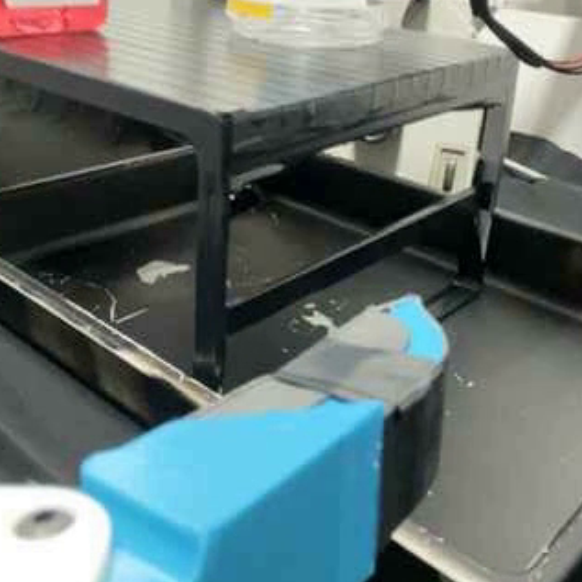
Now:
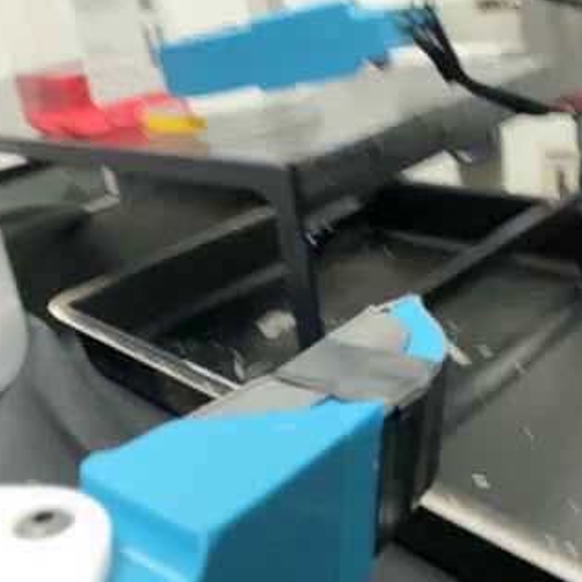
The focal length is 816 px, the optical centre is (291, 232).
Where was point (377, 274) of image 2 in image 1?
[262, 237]
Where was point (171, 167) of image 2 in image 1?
[87, 90]
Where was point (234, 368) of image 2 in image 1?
[109, 311]
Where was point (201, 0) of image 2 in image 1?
out of view
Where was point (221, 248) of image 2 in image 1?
[108, 183]
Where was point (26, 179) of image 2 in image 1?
out of view
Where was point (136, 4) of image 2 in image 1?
out of view
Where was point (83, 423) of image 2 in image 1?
out of view
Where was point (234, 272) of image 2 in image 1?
[117, 210]
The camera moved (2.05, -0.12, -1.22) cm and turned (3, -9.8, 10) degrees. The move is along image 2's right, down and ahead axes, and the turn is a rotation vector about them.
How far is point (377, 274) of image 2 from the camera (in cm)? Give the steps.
In image 1: (262, 237)
Lens distortion: small
Without the rotation = (262, 237) rotated by (-3, 9.8, -10) degrees = (407, 273)
Shift in x = 407 - 377 = 30 px
Pixels from centre = 407 - 291 = 116 px
Depth = (focal length * move right - pixels from centre * move ahead) / shift = (816 * 2.05 - 116 * (-1.22)) / 30 = (1672.8 - (-141.52)) / 30 = 1814.32 / 30 = 60.5 cm
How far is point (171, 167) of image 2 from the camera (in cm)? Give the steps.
In image 1: (87, 90)
Lens distortion: small
Without the rotation = (87, 90) rotated by (-3, 9.8, -10) degrees = (214, 161)
Shift in x = 214 - 171 = 43 px
Pixels from centre = 214 - 291 = -77 px
Depth = (focal length * move right - pixels from centre * move ahead) / shift = (816 * 2.05 - (-77) * (-1.22)) / 43 = (1672.8 - 93.94) / 43 = 1578.86 / 43 = 36.7 cm
